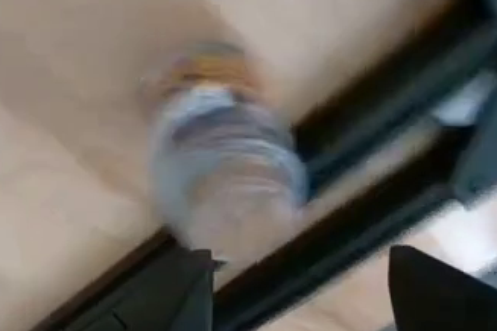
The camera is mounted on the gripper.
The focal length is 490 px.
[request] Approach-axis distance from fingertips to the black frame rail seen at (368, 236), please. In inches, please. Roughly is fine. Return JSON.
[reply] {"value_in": 4}
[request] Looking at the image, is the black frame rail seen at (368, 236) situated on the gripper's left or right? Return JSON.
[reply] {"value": "right"}
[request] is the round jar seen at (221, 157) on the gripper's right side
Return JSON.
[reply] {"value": false}
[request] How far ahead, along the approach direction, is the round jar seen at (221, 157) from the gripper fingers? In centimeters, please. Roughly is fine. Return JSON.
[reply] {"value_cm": 4}
